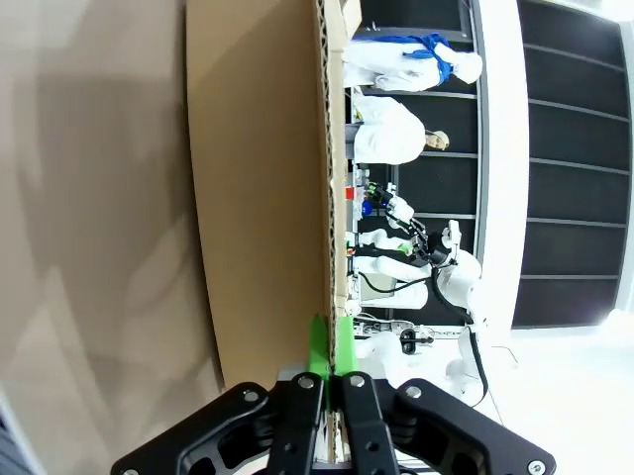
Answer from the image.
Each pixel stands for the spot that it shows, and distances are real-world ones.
Prompt: What's the distance between pixel (450,257) and pixel (439,290)?
Response: about 11 cm

Prompt: How far away from the viewer does pixel (439,290) sit?
Response: about 104 cm

Prompt: Guess how far pixel (525,189) is from the lens.
Response: about 443 cm

